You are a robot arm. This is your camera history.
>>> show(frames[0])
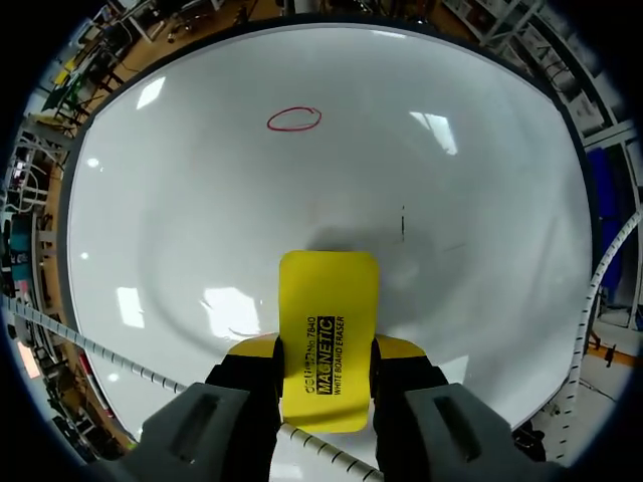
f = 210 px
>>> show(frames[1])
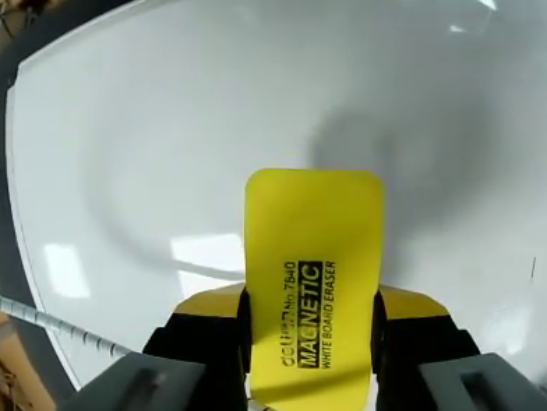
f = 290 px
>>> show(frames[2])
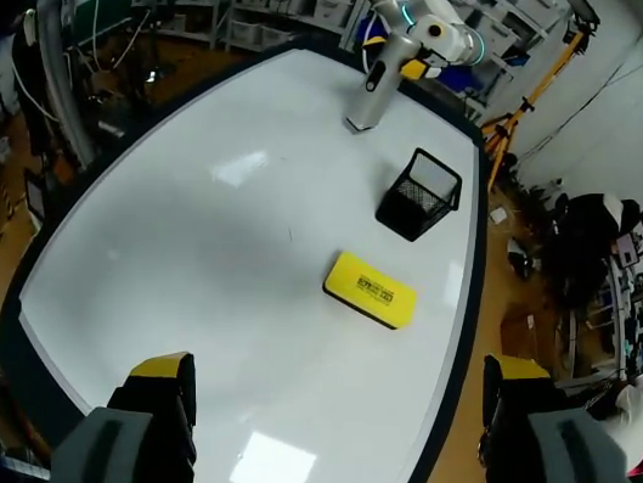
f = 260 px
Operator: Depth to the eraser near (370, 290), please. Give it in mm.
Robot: 282 mm
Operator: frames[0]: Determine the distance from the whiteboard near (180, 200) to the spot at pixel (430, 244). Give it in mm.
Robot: 190 mm
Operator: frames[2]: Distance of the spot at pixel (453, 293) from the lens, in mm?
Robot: 339 mm
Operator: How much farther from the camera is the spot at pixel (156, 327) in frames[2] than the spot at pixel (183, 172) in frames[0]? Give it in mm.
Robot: 92 mm
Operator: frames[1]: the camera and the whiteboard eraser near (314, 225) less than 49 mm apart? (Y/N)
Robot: N
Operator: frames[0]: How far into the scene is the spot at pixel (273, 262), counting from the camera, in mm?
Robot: 135 mm
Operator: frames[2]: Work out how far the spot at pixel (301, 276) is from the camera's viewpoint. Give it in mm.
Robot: 298 mm
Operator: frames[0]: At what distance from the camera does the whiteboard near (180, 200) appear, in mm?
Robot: 135 mm
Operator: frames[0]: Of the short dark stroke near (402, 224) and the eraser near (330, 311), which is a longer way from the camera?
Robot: the short dark stroke
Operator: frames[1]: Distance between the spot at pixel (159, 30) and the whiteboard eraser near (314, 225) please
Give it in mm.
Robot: 173 mm
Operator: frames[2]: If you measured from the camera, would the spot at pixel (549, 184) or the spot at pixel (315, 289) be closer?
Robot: the spot at pixel (315, 289)
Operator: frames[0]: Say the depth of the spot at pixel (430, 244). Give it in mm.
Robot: 136 mm
